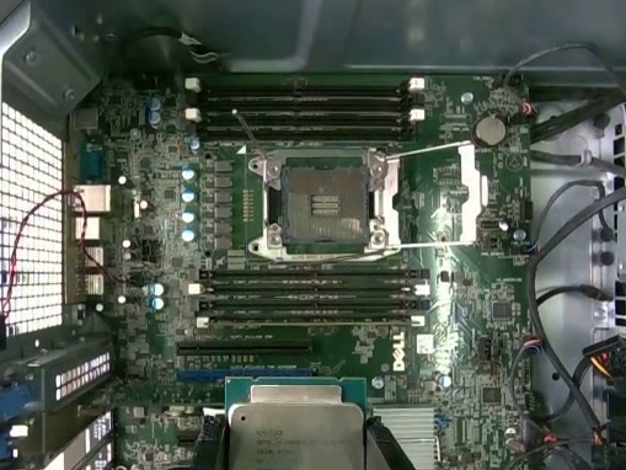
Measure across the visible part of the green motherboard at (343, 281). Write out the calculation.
True span ≈ 27.8 cm
Opposite edges: (119, 276), (523, 286)
Span in the image = √((523 − 119)² + (286 − 276)²) = 404 px
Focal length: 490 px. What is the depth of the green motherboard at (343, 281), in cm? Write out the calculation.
Depth = focal length × true span / span in the image = 490 × 27.8 / 404 = 33.7 cm
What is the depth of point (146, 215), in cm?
33.4
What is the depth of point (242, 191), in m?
0.334
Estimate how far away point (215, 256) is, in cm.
33.3
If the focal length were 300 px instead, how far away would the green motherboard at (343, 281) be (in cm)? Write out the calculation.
Depth = focal length × true span / span in the image = 300 × 27.8 / 404 = 20.6 cm
